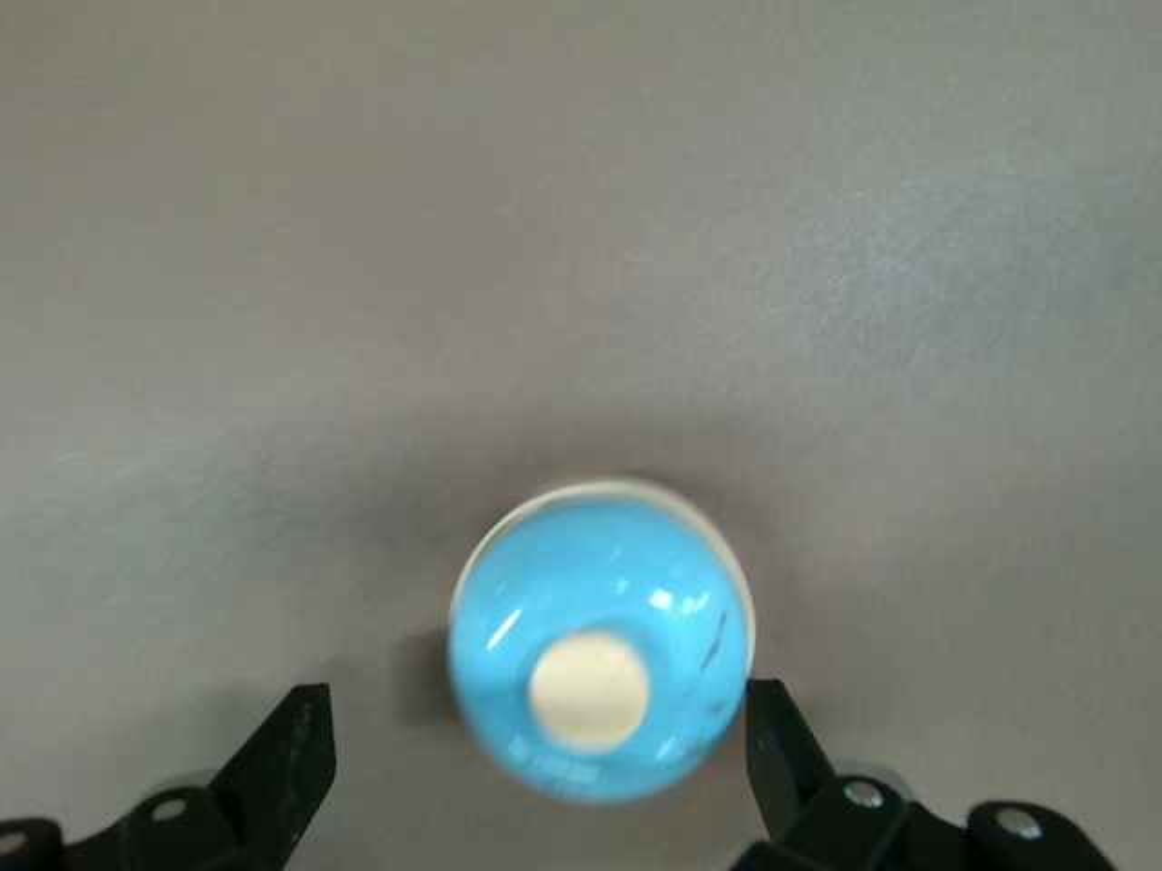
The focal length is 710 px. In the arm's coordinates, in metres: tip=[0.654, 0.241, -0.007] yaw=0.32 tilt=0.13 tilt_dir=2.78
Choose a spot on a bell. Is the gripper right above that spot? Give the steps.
Bell: at (600, 668)
Where the gripper would land: (538, 694)
Gap right in the image ≈ 0.017 m
Gap up in the image ≈ 0.020 m
Image right, in the arm's axes = (cos(yaw), sin(yaw)) = (cos(0.32), sin(0.32)) = (0.949, 0.315)
Image up, in the arm's axes = (-sin(yaw), cos(yaw)) = (-0.315, 0.949)
Move = gap right · image right + gap up · image up = 0.017 · (0.949, 0.315) + 0.020 · (-0.315, 0.949) = (0.010, 0.024) m
New position = tip + move = (0.654, 0.241) + (0.010, 0.024) = (0.664, 0.265) m
Length of the move = √(0.010² + 0.024²) = 0.026 m
Lined up (within 0.02 m)? 0.026 ≥ 0.02, so no
